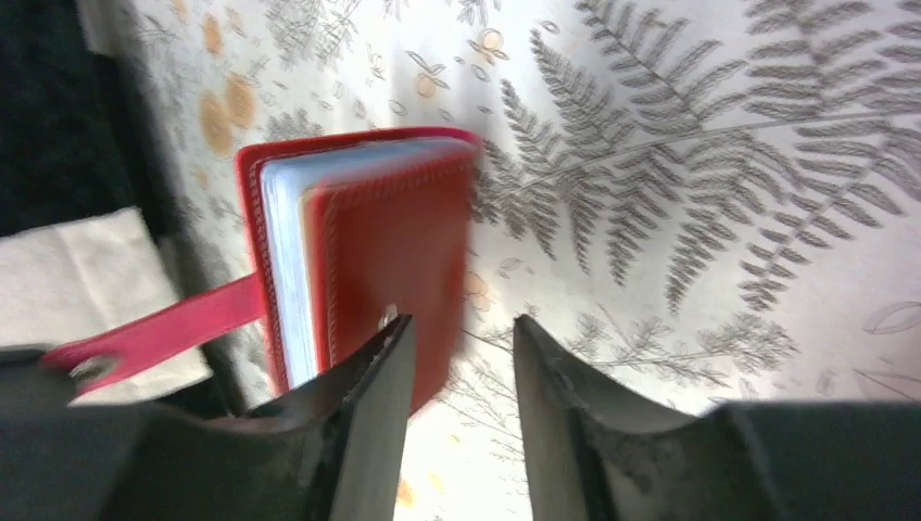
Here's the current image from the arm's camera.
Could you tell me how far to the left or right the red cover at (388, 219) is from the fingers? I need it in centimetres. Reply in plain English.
The left/right displacement of the red cover at (388, 219) relative to the tool tip is 2.2 cm left.
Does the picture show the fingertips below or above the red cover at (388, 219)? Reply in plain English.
In the picture, the fingertips are below the red cover at (388, 219).
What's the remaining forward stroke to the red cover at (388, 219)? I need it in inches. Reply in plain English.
In the pointing direction, the distance still to close between the jaws and the red cover at (388, 219) is 0.7 in.
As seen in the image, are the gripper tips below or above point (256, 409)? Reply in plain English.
In the image, the gripper tips are above point (256, 409).
